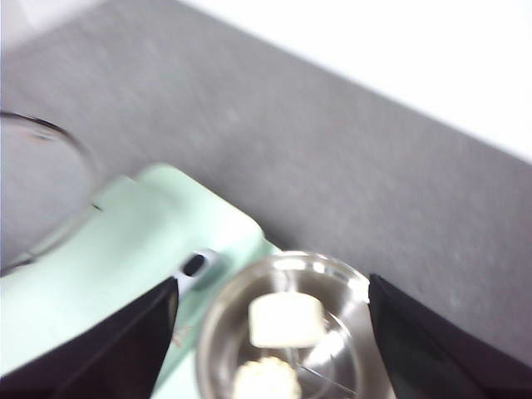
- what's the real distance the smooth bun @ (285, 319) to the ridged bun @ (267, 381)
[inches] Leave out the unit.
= 1.8
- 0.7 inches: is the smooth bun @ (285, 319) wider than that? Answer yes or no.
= Yes
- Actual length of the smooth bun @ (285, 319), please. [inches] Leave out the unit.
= 2.5
